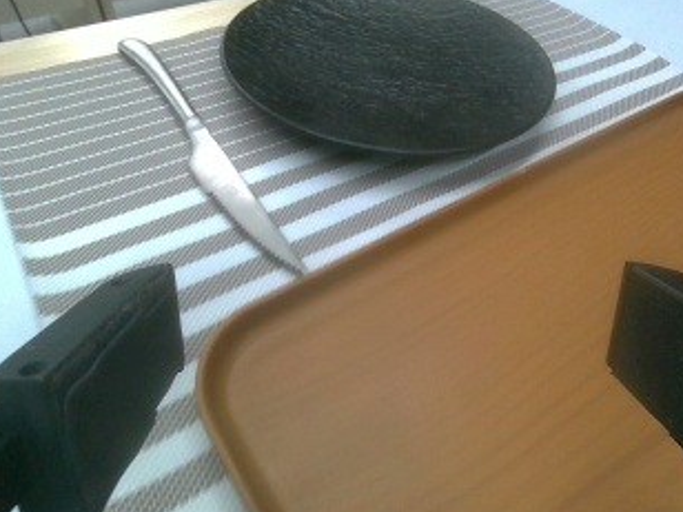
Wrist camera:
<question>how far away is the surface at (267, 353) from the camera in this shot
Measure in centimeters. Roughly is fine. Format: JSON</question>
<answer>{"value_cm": 18}</answer>
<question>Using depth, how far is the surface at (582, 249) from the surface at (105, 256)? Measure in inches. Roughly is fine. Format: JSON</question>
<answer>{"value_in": 9}</answer>
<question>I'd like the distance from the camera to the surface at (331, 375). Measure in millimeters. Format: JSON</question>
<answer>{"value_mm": 182}</answer>
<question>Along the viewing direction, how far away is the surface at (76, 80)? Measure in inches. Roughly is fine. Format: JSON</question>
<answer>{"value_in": 12}</answer>
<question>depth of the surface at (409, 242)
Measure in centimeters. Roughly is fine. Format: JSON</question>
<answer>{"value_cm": 22}</answer>
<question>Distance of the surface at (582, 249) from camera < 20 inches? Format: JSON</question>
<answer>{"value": true}</answer>
